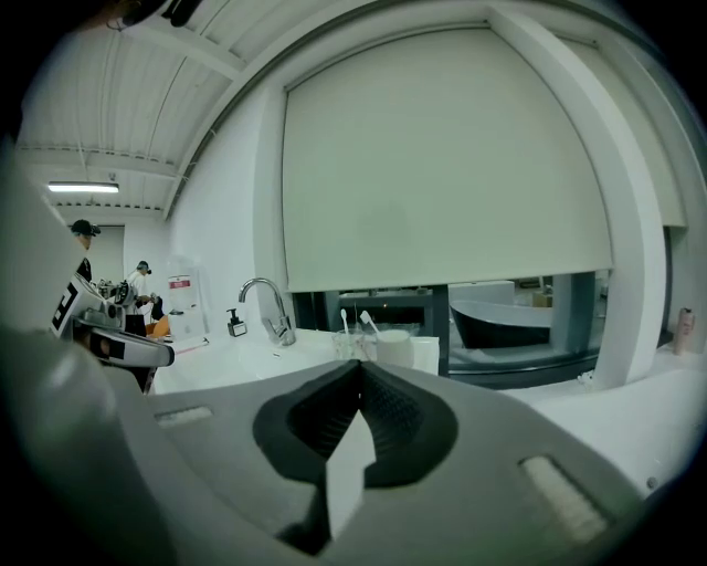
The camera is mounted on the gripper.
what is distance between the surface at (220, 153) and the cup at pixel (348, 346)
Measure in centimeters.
183.7
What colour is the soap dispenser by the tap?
Black
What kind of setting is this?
A bathroom-style sink area by a window
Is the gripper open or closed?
The gripper appears closed, with its tips together.
